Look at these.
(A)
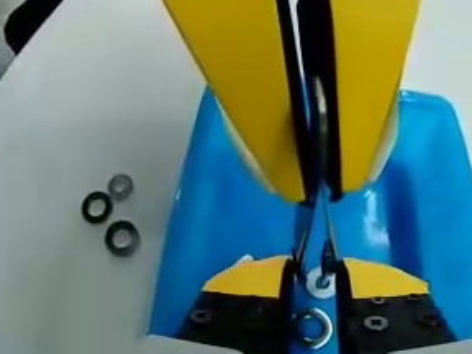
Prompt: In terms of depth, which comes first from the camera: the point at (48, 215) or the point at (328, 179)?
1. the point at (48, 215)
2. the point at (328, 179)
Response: 2. the point at (328, 179)

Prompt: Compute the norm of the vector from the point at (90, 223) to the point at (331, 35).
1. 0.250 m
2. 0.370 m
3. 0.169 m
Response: 3. 0.169 m

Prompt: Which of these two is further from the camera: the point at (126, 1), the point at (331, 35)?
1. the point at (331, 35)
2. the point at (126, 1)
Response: 2. the point at (126, 1)

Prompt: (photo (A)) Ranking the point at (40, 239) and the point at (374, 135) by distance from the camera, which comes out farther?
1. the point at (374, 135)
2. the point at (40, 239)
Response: 2. the point at (40, 239)

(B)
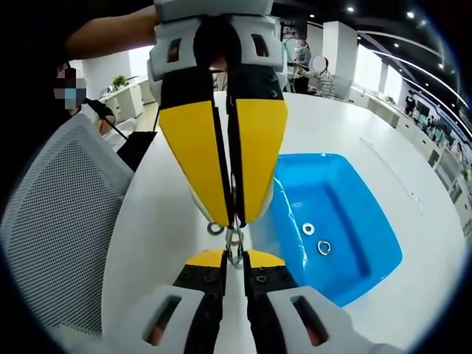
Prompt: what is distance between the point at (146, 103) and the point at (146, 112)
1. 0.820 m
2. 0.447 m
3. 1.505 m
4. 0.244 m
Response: 1. 0.820 m

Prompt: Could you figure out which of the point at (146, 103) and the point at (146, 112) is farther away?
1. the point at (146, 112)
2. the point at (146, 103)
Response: 2. the point at (146, 103)

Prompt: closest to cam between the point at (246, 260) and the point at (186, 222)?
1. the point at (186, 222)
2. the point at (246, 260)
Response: 2. the point at (246, 260)

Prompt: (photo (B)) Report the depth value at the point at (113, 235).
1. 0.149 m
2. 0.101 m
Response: 1. 0.149 m

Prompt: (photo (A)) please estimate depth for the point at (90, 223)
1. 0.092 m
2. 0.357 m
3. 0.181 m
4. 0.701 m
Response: 3. 0.181 m

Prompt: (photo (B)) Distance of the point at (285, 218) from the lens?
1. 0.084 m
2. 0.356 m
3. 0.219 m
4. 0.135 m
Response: 4. 0.135 m

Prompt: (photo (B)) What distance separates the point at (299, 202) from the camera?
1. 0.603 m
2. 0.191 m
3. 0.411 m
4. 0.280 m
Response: 2. 0.191 m

